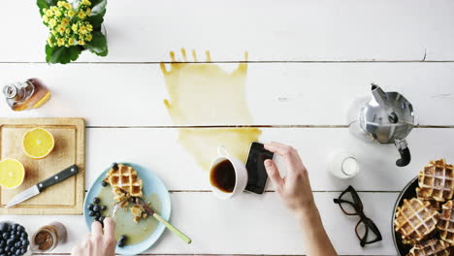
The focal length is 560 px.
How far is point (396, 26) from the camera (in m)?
1.295
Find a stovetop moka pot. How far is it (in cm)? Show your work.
Location: (383, 120)
Opposite edges: (357, 100), (410, 156)
Size in pixels = √((410 - 357)² + (156 - 100)²) = 77 px
Real size ≈ 16.1 cm
Depth = focal length · real size / size in pixels = 560 · 16.1 / 77 = 117.1 cm
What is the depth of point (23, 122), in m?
1.305
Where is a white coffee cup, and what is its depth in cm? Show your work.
Location: (238, 174)
Opposite edges: (224, 146), (233, 196)
Size in pixels = √((233 - 224)² + (196 - 146)²) = 51 px
Real size ≈ 11.0 cm
Depth = focal length · real size / size in pixels = 560 · 11.0 / 51 = 120.8 cm
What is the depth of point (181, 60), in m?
1.306
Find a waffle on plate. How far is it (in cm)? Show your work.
Location: (126, 187)
Opposite edges: (114, 164), (140, 218)
Size in pixels = √((140 - 114)² + (218 - 164)²) = 60 px
Real size ≈ 13.6 cm
Depth = focal length · real size / size in pixels = 560 · 13.6 / 60 = 126.9 cm
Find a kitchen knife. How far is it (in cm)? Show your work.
Location: (43, 185)
Opposite edges: (5, 207), (77, 167)
Size in pixels = √((77 - 5)² + (207 - 167)²) = 82 px
Real size ≈ 18.9 cm
Depth = focal length · real size / size in pixels = 560 · 18.9 / 82 = 129.1 cm
